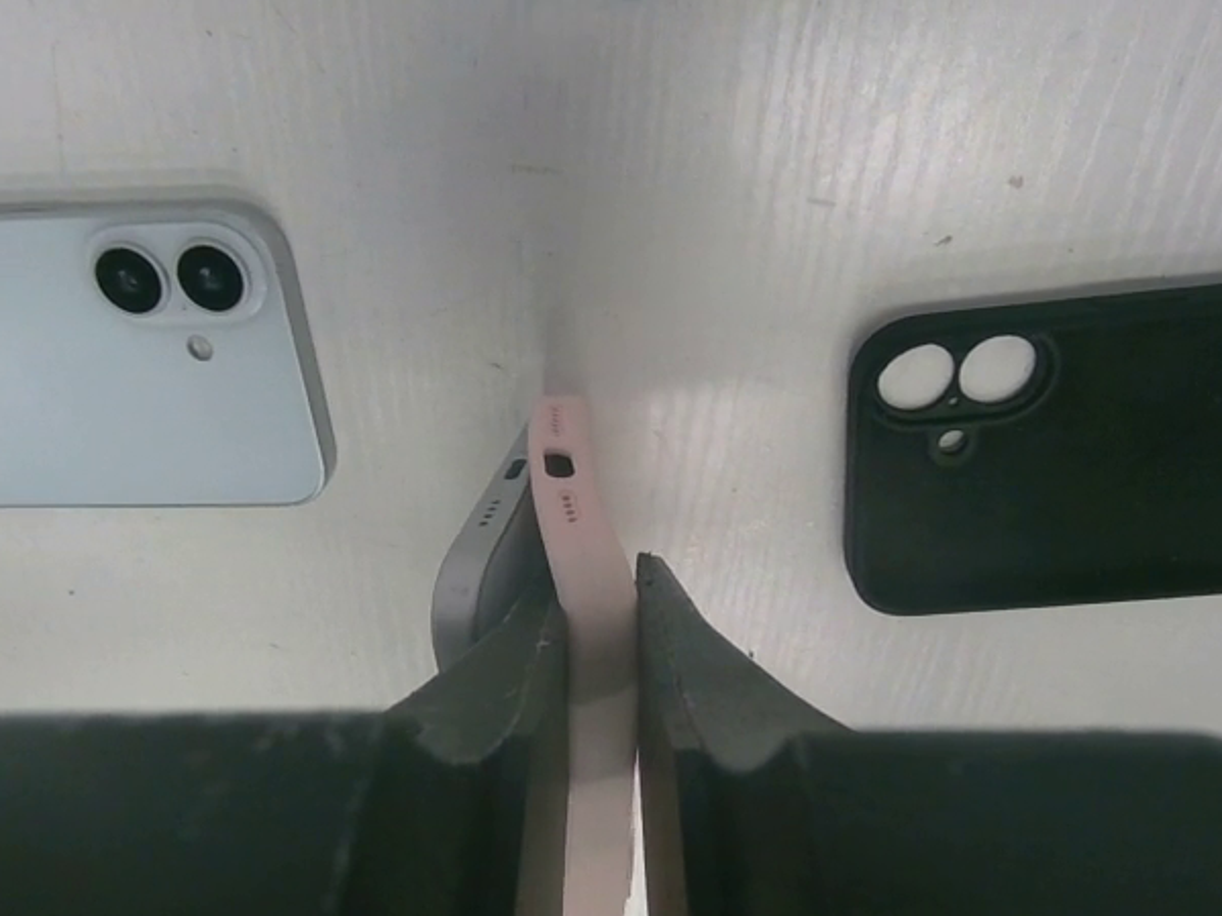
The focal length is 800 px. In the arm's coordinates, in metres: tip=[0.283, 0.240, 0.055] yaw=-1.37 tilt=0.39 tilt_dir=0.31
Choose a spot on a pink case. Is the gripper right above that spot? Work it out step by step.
Pink case: at (574, 572)
Where the gripper would land: (604, 573)
Gap right in the image ≈ -0.003 m
Gap up in the image ≈ 0.017 m
Image right, in the arm's axes = (cos(yaw), sin(yaw)) = (cos(-1.37), sin(-1.37)) = (0.199, -0.980)
Image up, in the arm's axes = (-sin(yaw), cos(yaw)) = (0.980, 0.199)
Move = gap right · image right + gap up · image up = -0.003 · (0.199, -0.980) + 0.017 · (0.980, 0.199) = (0.016, 0.006) m
Target = tip + move = (0.283, 0.240) + (0.016, 0.006) = (0.299, 0.246) m
Distance to move = √(0.016² + 0.006²) = 0.017 m
Lined up (within 0.02 m)? 0.017 < 0.02, so yes
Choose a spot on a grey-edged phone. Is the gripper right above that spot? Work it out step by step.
Grey-edged phone: at (482, 564)
Where the gripper would land: (604, 573)
Gap right in the image ≈ -0.019 m
Gap up in the image ≈ 0.013 m
Image right, in the arm's axes = (cos(yaw), sin(yaw)) = (cos(-1.37), sin(-1.37)) = (0.199, -0.980)
Image up, in the arm's axes = (-sin(yaw), cos(yaw)) = (0.980, 0.199)
Move = gap right · image right + gap up · image up = -0.019 · (0.199, -0.980) + 0.013 · (0.980, 0.199) = (0.009, 0.021) m
Target = tip + move = (0.283, 0.240) + (0.009, 0.021) = (0.292, 0.261) m
Distance to move = √(0.009² + 0.021²) = 0.023 m
Lined up (within 0.02 m)? 0.023 ≥ 0.02, so no
